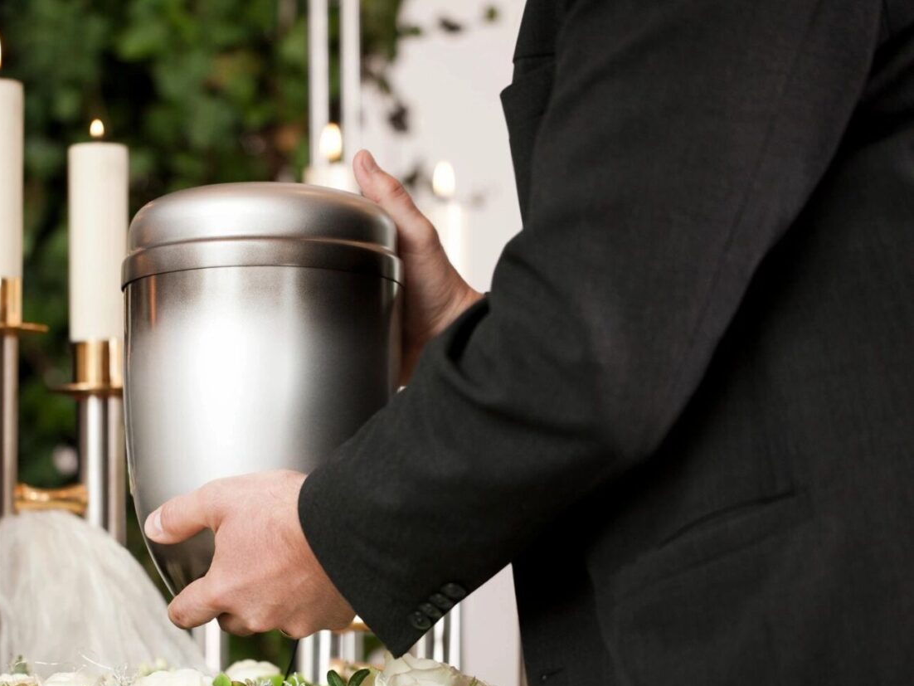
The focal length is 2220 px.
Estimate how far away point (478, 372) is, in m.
1.342
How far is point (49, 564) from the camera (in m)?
2.080
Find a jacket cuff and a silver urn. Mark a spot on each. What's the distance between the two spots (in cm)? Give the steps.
Jacket cuff: at (350, 561), depth: about 140.4 cm
Silver urn: at (250, 340), depth: about 148.8 cm
Difference across the image: about 15.7 cm
Depth difference = 148.8 - 140.4 = 8.4 cm
Distance = sqrt(difference across the image^2 + depth difference^2) = sqrt(15.7^2 + 8.4^2) = 17.8 cm
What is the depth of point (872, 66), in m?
1.336
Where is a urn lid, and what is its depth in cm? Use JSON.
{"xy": [261, 231], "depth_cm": 149.0}
